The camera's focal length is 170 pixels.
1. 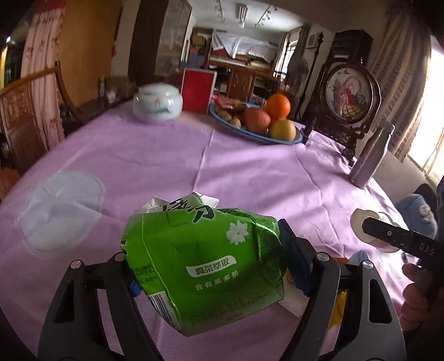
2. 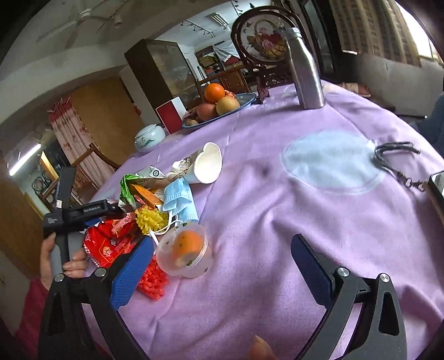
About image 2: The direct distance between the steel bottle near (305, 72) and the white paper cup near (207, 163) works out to 315 mm.
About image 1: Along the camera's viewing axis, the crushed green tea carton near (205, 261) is 75 mm out.
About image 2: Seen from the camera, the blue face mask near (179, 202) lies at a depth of 192 mm.
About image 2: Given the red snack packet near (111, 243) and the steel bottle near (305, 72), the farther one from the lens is the steel bottle.
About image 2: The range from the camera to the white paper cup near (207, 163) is 242 mm.
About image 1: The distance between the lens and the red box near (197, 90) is 461 mm.
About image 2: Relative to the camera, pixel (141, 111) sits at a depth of 2330 mm.
